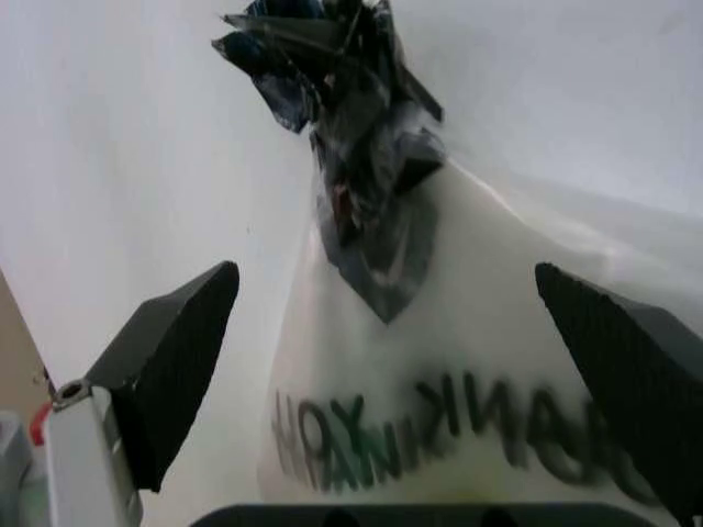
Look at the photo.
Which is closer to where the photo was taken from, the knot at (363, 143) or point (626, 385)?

Point (626, 385)

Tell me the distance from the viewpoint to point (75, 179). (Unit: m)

0.407 m

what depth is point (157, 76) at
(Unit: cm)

28.6 cm

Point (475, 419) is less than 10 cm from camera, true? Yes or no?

No

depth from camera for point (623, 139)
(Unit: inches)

5.5 in

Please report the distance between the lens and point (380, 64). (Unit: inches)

6.0 in

